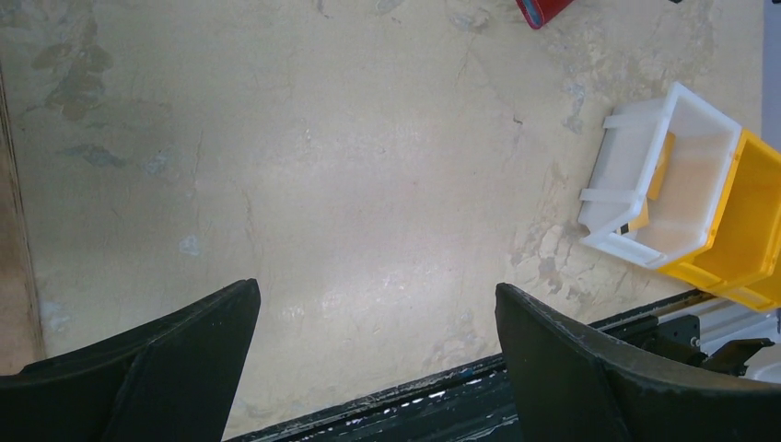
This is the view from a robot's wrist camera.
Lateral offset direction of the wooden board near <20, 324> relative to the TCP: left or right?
Left, no doubt.

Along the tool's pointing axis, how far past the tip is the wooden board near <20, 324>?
The wooden board near <20, 324> is 5.4 centimetres ahead.

